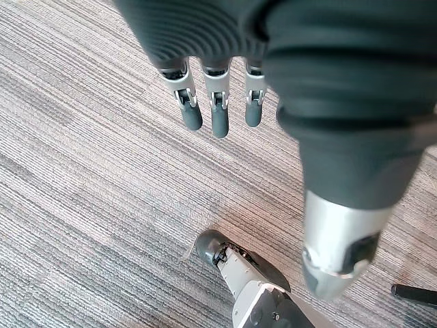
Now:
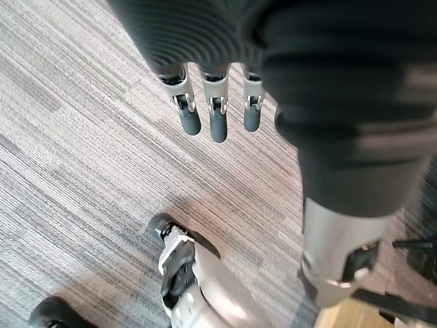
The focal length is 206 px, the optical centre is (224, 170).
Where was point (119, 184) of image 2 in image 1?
[152, 200]
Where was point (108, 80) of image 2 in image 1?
[123, 80]
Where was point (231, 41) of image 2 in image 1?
on the gripper
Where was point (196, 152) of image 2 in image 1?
[236, 150]
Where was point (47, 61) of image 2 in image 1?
[53, 70]
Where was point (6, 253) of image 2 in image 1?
[27, 304]
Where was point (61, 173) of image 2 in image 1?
[83, 196]
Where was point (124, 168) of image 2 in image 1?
[155, 180]
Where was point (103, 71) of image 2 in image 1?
[116, 71]
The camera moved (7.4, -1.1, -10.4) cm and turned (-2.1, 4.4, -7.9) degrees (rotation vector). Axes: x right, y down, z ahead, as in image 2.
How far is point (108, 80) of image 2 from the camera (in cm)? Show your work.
In image 1: (123, 80)
Lens distortion: small
Without the rotation = (123, 80) rotated by (2.1, -4.4, 7.9) degrees = (115, 52)
Shift in y = 52 - 80 = -28 px
Pixels from centre = 52 - 170 = -118 px
Depth = (focal length * move down - pixels from centre * move ahead) / shift = (206 * (-1.1) - (-118) * (-10.4)) / (-28) = (-226.6 - 1227.2) / (-28) = -1453.8 / (-28) = 51.9 cm
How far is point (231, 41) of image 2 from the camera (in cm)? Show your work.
In image 1: it moves with the camera, so can't triangulate
Estimated depth: about 6.5 cm
